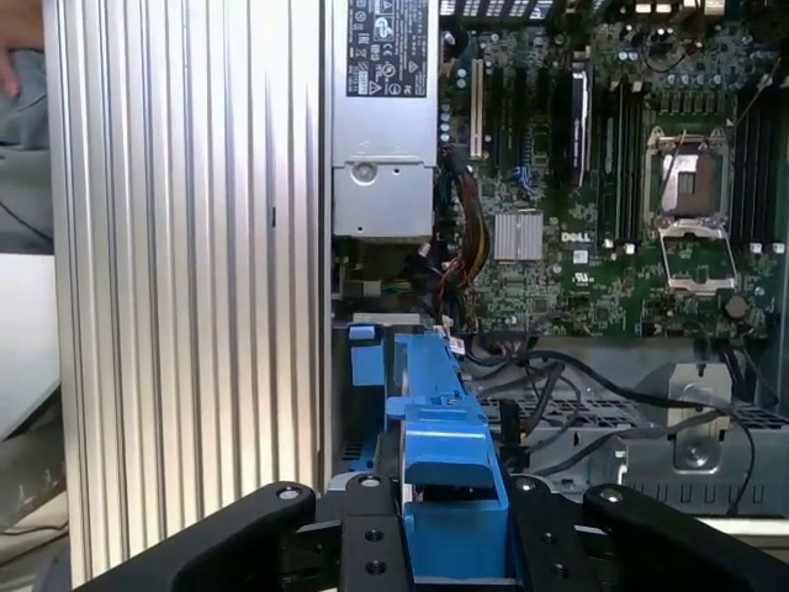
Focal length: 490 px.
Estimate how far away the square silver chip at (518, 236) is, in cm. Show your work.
Physical size ≈ 4.5 cm
Endpoints: (518, 212), (518, 260)
Size in the image = 260 − 212 = 48 px
Depth = focal length × physical size / size in the image = 490 × 4.5 / 48 = 45.9 cm
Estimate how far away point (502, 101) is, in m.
0.454
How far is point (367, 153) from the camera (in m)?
0.314
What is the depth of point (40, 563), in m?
0.576
